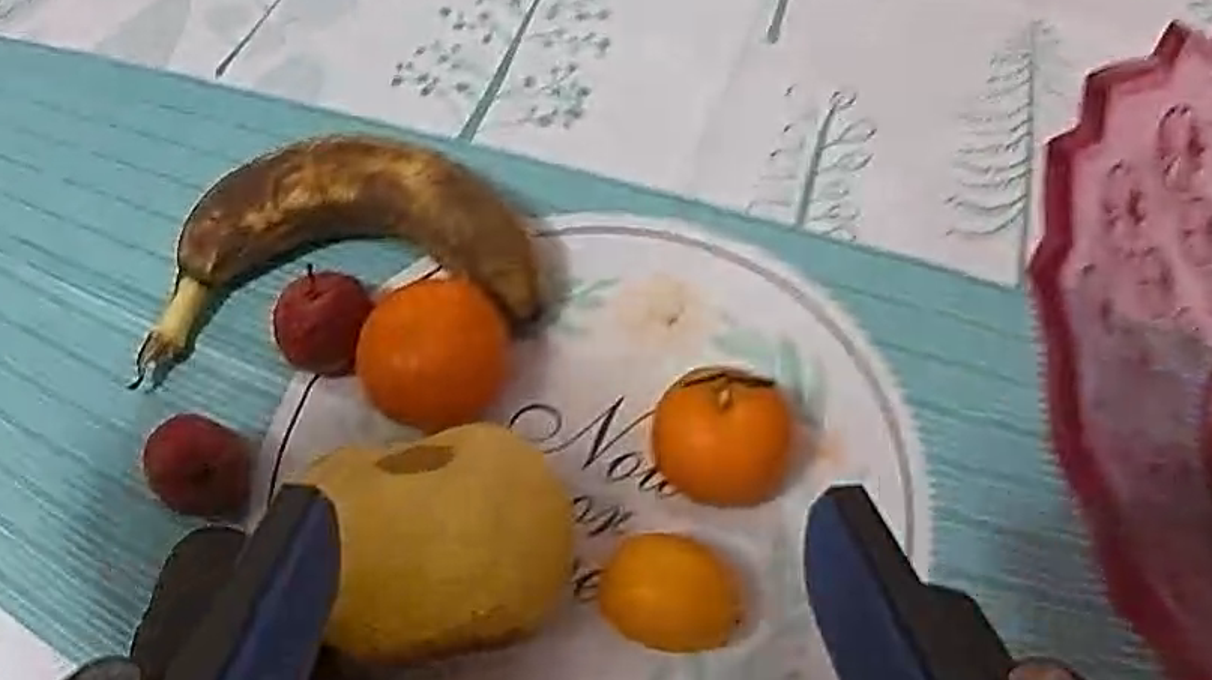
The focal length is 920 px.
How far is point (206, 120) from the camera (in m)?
0.365
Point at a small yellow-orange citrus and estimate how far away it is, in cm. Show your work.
Location: (669, 590)
Opposite edges: (595, 593), (747, 593)
Apparent size = 747 - 595 = 152 px
Physical size ≈ 3.9 cm
Distance = focal length * physical size / apparent size = 920 * 3.9 / 152 = 23.6 cm
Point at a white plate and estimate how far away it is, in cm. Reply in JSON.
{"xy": [844, 427], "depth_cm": 26.6}
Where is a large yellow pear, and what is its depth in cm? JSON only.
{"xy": [439, 541], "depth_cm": 19.6}
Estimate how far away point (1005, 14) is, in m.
0.361
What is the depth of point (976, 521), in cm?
24.4
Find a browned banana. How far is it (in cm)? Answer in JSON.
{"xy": [359, 204], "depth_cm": 30.2}
